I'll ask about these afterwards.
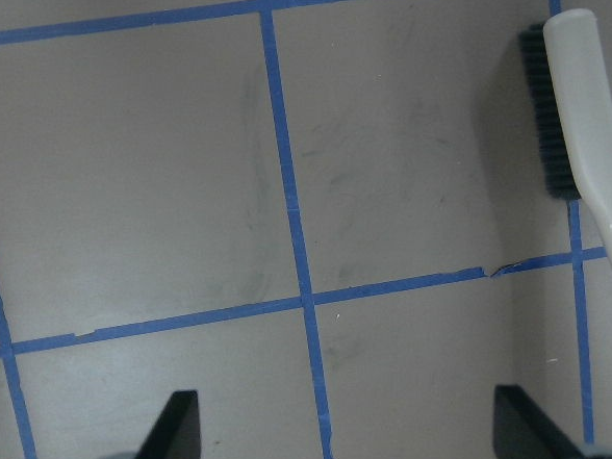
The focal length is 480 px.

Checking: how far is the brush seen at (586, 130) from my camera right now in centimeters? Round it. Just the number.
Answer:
35
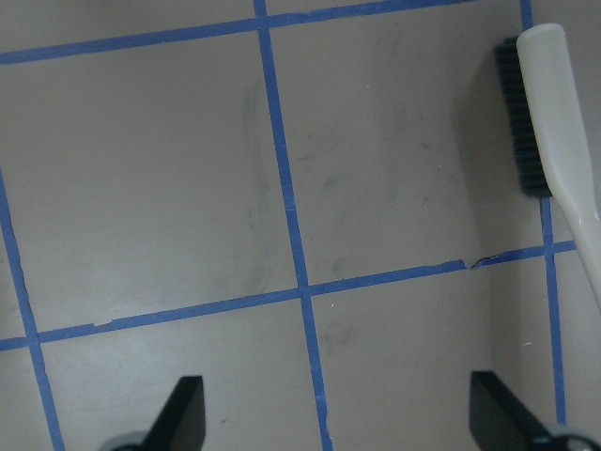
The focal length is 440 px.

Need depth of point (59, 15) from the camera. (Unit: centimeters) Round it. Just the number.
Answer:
35
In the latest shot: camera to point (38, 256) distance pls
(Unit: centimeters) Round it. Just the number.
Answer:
38
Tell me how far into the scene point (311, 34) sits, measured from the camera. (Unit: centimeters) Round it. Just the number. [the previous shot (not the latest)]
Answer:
38
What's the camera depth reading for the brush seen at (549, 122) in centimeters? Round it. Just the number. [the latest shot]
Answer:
35
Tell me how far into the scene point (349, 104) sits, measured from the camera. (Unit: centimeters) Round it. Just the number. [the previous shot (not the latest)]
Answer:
38
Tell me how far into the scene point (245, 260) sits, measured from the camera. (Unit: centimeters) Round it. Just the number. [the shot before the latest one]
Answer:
39
